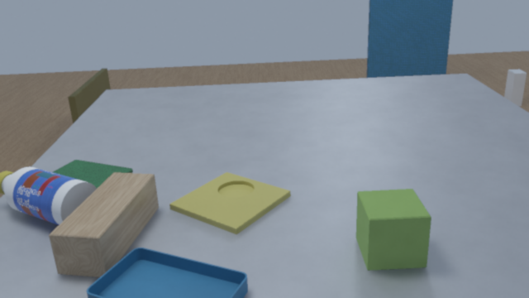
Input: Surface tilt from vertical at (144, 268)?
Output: 90 degrees.
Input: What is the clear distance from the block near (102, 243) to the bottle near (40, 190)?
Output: 0.3 inches.
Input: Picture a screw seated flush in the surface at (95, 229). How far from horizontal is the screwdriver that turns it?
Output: 90 degrees.
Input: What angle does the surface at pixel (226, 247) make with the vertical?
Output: 90 degrees.
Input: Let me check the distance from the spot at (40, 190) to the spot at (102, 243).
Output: 5.6 inches.
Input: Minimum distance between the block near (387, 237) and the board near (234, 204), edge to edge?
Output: 4.5 inches.
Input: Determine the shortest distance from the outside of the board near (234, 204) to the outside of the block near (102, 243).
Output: 0.6 inches.
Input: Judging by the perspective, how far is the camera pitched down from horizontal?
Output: 22 degrees.
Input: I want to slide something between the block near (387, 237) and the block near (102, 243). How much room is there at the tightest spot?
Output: 9.6 inches.
